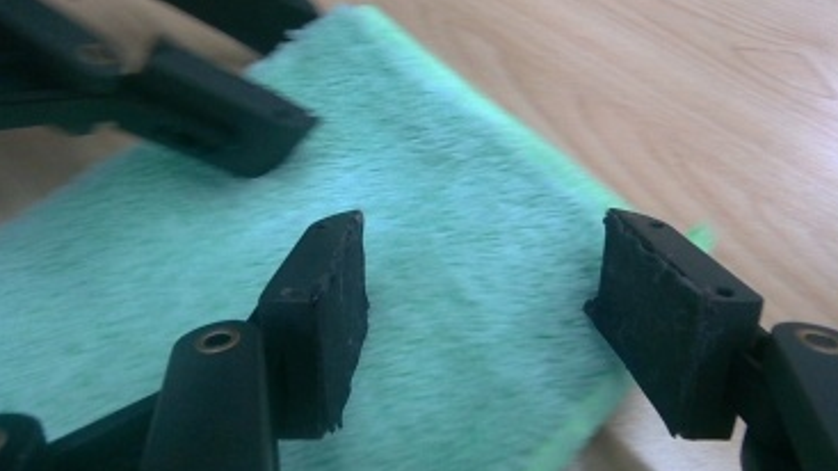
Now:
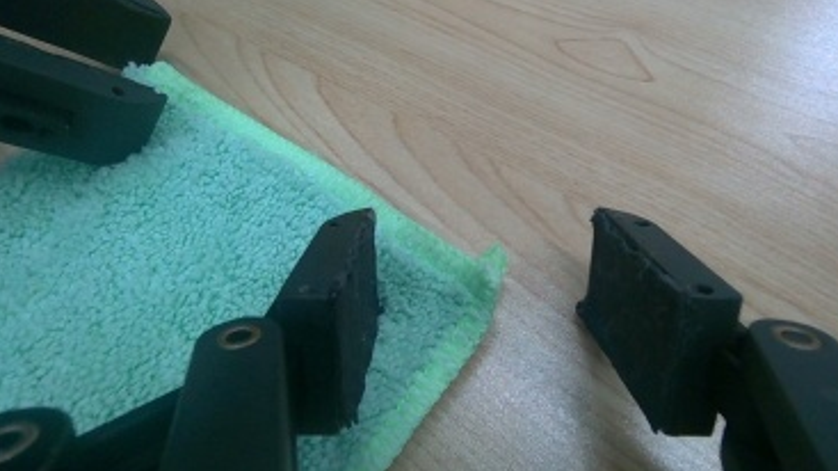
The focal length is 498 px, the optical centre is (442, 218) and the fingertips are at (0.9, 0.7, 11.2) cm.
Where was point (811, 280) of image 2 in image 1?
out of view
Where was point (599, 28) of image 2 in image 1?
[778, 40]
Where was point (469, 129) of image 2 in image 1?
[653, 120]
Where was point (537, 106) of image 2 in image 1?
[719, 108]
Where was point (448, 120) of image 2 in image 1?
[632, 109]
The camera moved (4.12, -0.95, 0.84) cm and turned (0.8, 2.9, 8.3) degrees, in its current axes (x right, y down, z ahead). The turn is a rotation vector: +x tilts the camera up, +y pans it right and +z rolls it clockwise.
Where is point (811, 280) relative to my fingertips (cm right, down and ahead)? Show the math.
Same point in image 1: out of view, so can't triangulate
Estimated depth: about 10.9 cm
Right of the camera = (x - centre x) * depth / focal length = (811 - 442) * 10.9 / 498 = 8.1 cm
Down from the camera = (y - centre y) * depth / focal length = (280 - 218) * 10.9 / 498 = 1.4 cm
Offset = (right, down, depth) - fingertips = (8.1, 1.4, 10.9) - (0.9, 0.7, 11.2) = (7.2, 0.7, -0.3) cm
Between the fingers? no
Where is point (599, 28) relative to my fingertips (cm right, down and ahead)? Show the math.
Same point in image 1: (778, 40)
Lens distortion: small
Corrected for the turn = (778, 40) rotated by (-0.8, -2.9, -8.3) degrees = (714, 10)
Parallax in x = 714 - 599 = 115 px
Pixels from centre = 714 - 442 = 272 px
Depth = (focal length * move right - pixels from centre * move ahead) / parallax = (498 * 4.12 - 272 * 0.84) / 115 = (2051.76 - 228.48) / 115 = 1823.28 / 115 = 15.9 cm
Right of the camera = (x - centre x) * depth / focal length = (599 - 442) * 15.9 / 498 = 5.0 cm
Down from the camera = (y - centre y) * depth / focal length = (28 - 218) * 15.9 / 498 = -6.1 cm
Offset = (right, down, depth) - fingertips = (5.0, -6.1, 15.9) - (0.9, 0.7, 11.2) = (4.1, -6.8, 4.7) cm
Between the fingers? no
